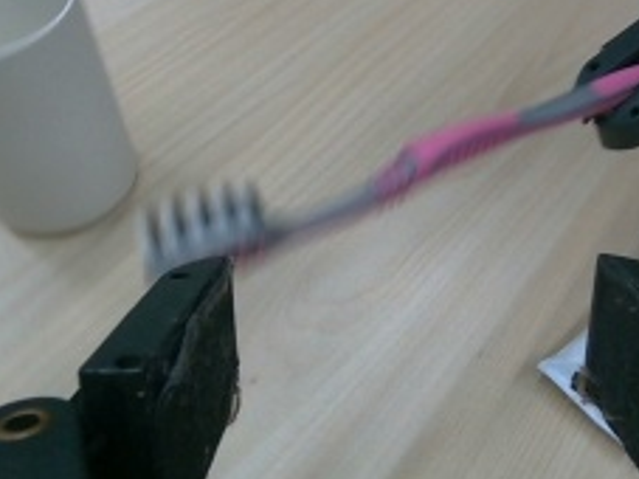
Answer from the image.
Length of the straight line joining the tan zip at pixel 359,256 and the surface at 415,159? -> I'd need a view that shows the tan zip, and this one doesn't.
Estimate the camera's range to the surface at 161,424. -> 71 millimetres.
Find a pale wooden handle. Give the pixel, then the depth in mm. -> I can't spot any pale wooden handle.
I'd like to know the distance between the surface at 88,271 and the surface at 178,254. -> 156 millimetres.
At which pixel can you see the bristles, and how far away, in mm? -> 204,221, 137 millimetres
